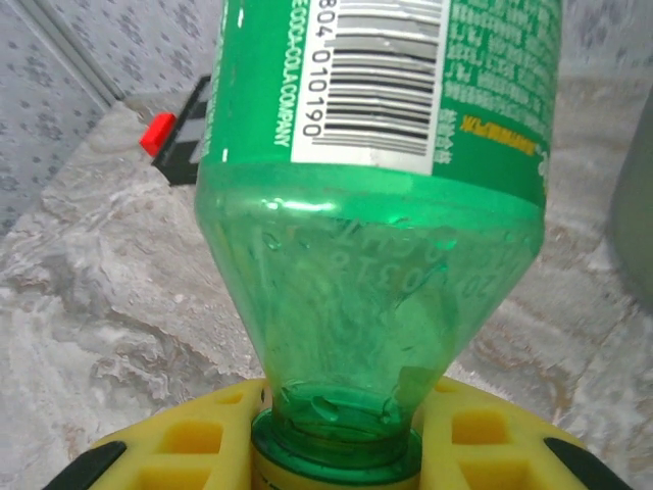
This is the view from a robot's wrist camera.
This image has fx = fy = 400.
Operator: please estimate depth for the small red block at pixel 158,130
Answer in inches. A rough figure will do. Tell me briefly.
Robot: The small red block at pixel 158,130 appears at a camera distance of 22 inches.
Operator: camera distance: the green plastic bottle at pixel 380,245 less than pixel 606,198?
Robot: Yes.
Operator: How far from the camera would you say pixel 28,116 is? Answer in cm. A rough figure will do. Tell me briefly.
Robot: From the viewpoint of this photo, pixel 28,116 is 64 centimeters away.
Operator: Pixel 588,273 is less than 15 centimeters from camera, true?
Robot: No.
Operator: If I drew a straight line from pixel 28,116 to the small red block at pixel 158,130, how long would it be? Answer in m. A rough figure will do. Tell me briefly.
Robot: As the crow flies, pixel 28,116 to the small red block at pixel 158,130 is 0.26 meters.
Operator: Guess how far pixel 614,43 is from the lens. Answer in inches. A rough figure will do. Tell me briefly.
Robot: The camera is separated from pixel 614,43 by 17 inches.
